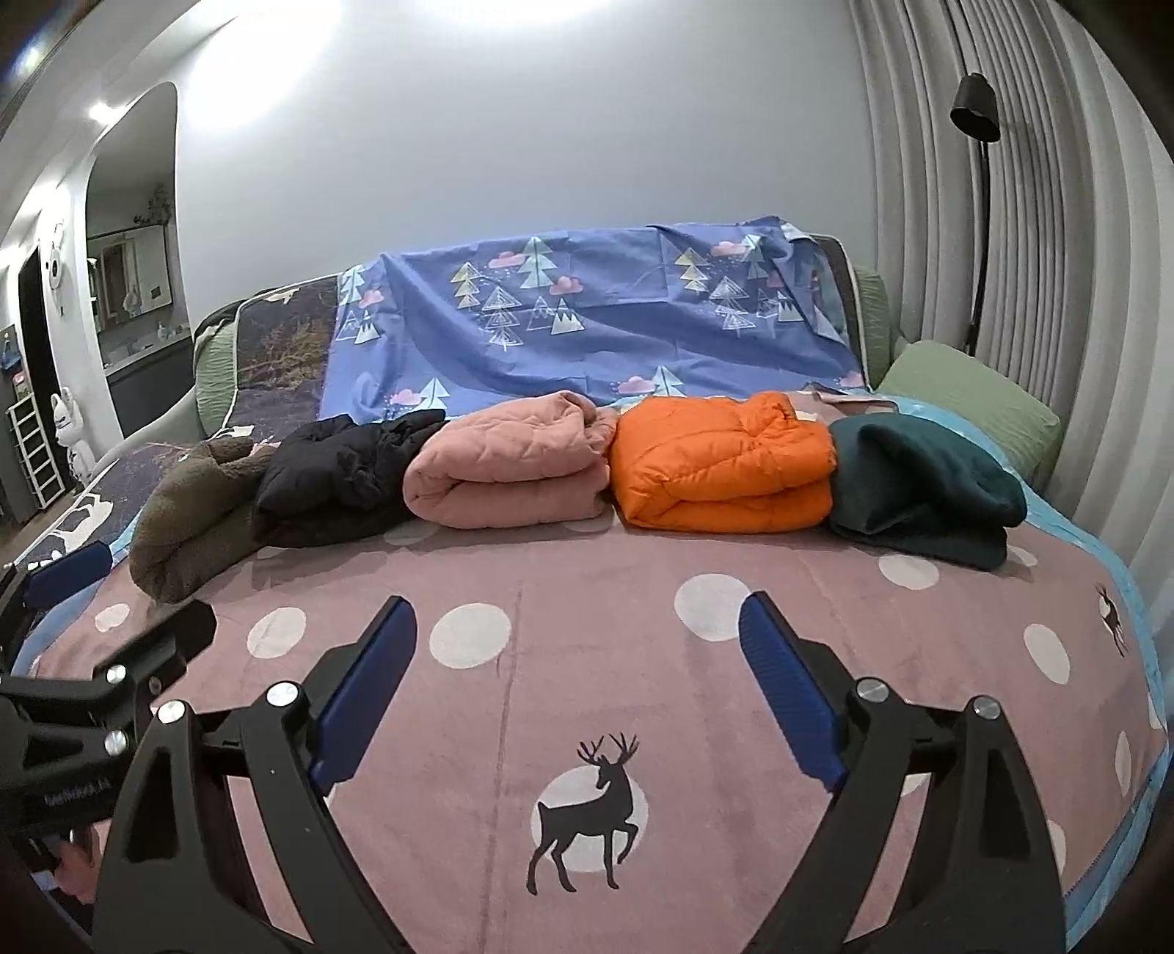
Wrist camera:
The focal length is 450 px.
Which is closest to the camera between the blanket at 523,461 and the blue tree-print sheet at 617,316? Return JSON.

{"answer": "blanket"}

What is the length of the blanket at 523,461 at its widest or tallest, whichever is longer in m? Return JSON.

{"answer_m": 0.211}

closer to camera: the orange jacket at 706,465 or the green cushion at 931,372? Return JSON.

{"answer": "orange jacket"}

